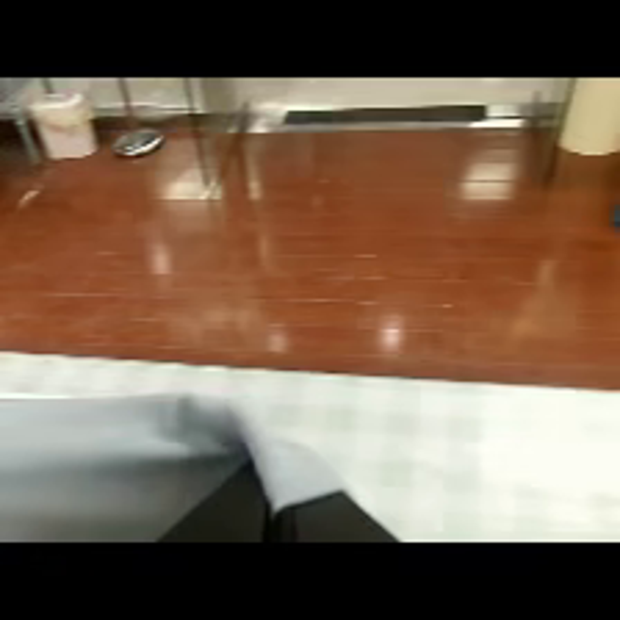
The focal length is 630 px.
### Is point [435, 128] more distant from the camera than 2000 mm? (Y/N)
N.

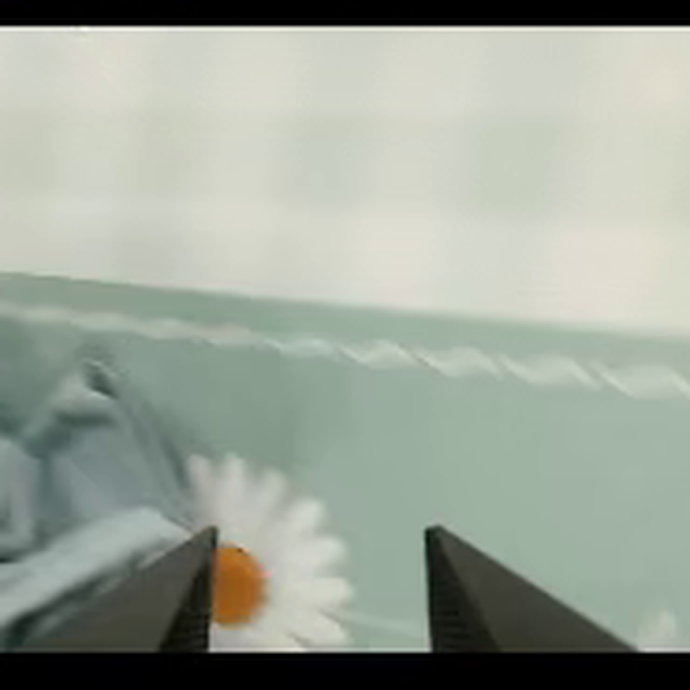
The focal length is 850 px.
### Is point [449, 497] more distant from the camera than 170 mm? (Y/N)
Y.

